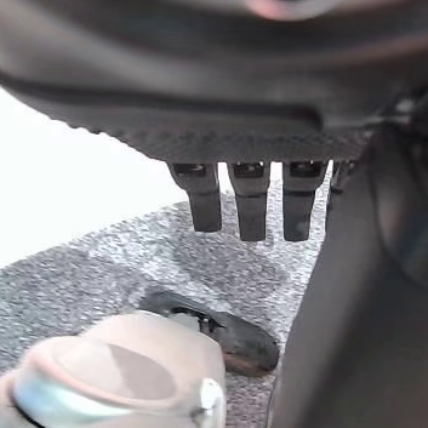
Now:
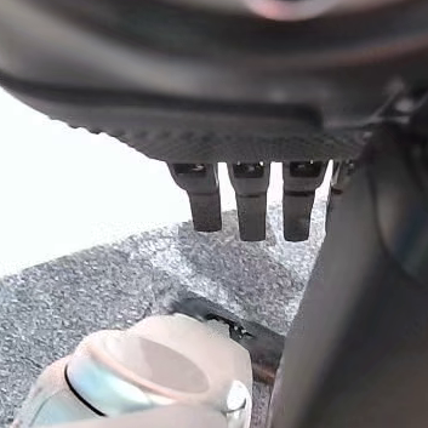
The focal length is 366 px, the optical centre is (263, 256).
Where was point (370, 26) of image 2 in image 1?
on the gripper
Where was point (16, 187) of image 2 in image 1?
out of view
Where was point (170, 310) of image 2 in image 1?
[136, 307]
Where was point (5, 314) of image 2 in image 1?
out of view
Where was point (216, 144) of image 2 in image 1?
on the gripper
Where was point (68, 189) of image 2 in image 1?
[17, 190]
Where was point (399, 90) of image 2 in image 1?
on the gripper
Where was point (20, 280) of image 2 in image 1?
out of view
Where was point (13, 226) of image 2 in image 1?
out of view
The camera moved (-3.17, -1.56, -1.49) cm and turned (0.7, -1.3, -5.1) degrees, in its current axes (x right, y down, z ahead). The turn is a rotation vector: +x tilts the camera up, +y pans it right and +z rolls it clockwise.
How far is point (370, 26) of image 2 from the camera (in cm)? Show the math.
In image 1: it moves with the camera, so can't triangulate
Estimated depth ≈ 4.5 cm
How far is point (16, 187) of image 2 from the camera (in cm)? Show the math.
In image 1: out of view, so can't triangulate
Estimated depth ≈ 46.9 cm
